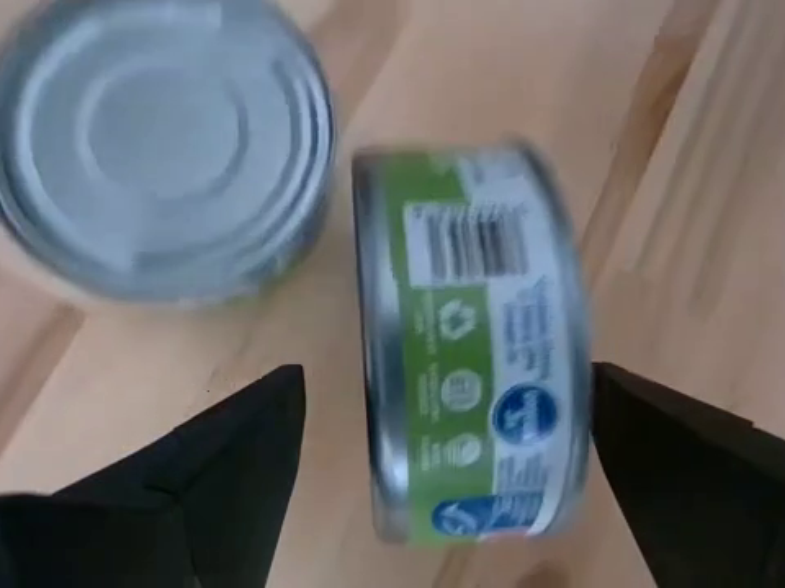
(1) Based on the image, is the tipped green-labelled can at pixel <470, 343> more than 0.8 inches across? True or false?
Solution: true
(2) relative to the camera, is the flat can at pixel <157, 147> farther or closer than the tipped green-labelled can at pixel <470, 343>?
Solution: farther
(3) In the frame, is the tipped green-labelled can at pixel <470, 343> to the right or to the left of the flat can at pixel <157, 147>?
Solution: right
(4) Using the flat can at pixel <157, 147> as the origin, is the tipped green-labelled can at pixel <470, 343> up or down along the image's vertical axis?
Solution: down
